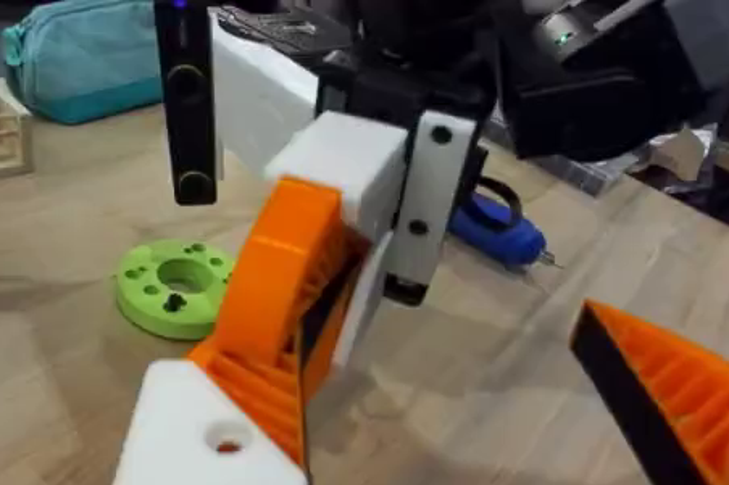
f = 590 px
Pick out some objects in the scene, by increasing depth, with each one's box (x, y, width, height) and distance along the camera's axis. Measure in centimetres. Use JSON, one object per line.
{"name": "green plastic ring", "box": [116, 240, 118, 100], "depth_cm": 38.1}
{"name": "blue screwdriver", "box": [448, 193, 112, 76], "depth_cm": 53.4}
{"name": "teal pencil case", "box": [2, 0, 161, 124], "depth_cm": 53.4}

